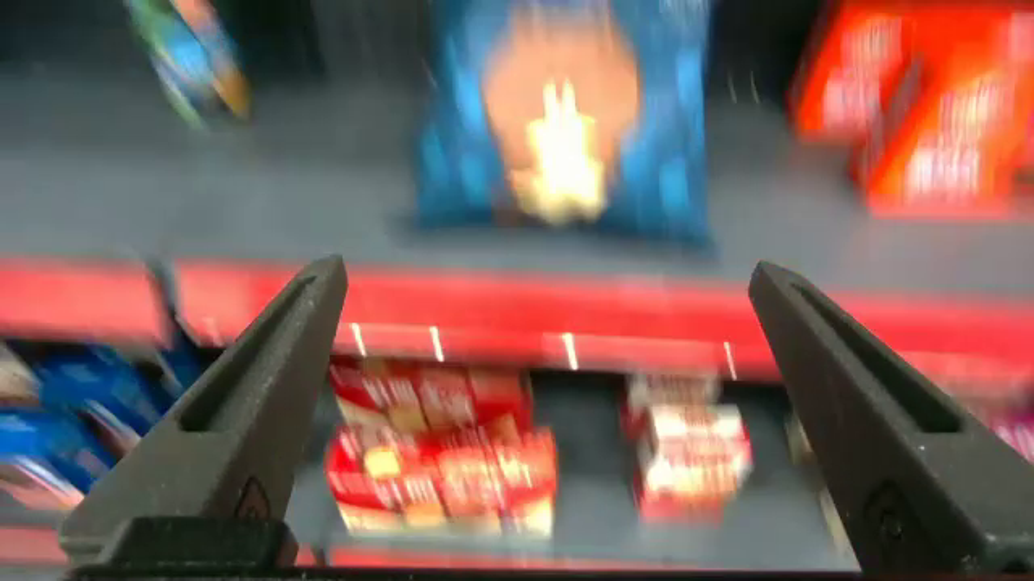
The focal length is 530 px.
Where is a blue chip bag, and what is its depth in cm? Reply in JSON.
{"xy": [561, 139], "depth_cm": 27.2}
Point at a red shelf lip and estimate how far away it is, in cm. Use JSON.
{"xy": [70, 299], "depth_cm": 31.2}
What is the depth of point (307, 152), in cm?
38.6
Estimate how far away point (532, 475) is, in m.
0.560
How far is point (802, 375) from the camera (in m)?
0.099
